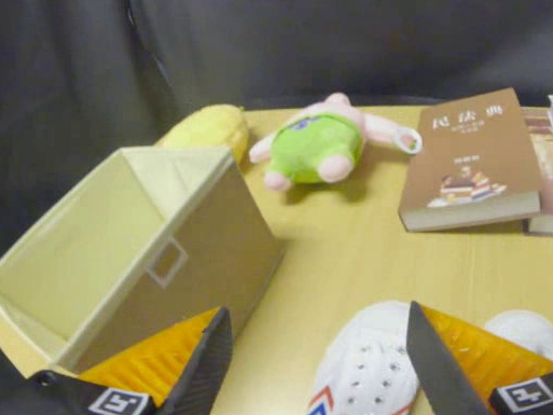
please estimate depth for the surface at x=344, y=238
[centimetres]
43.3 cm.

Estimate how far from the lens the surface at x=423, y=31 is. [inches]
23.7 in.

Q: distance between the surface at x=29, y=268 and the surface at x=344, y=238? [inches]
15.1 in.

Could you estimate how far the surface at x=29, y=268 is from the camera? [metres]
0.324 m.

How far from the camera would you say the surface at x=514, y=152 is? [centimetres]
34.7 cm.

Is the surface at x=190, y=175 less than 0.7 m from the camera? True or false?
True.

